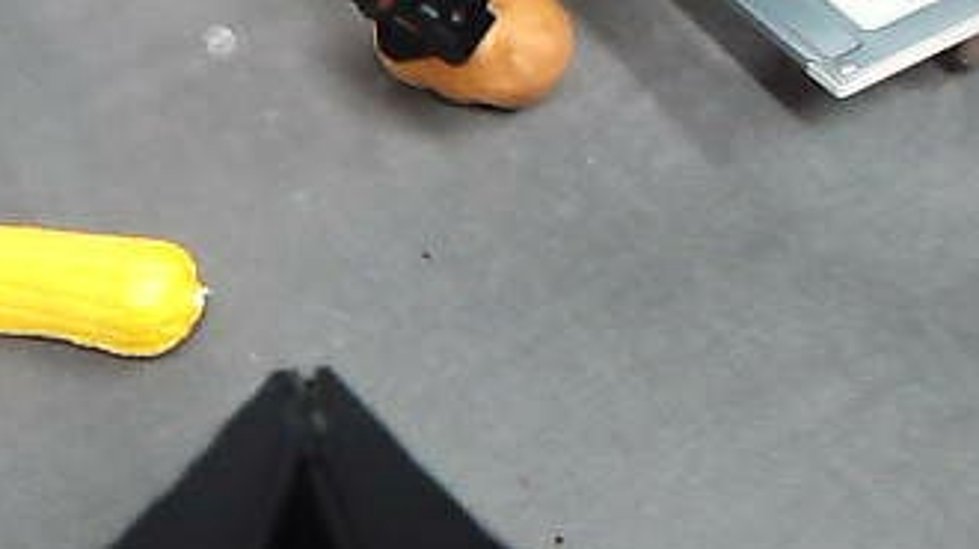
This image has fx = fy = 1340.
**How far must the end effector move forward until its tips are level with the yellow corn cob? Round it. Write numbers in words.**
thirty-seven centimetres

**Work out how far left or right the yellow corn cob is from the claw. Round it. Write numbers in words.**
seven centimetres left

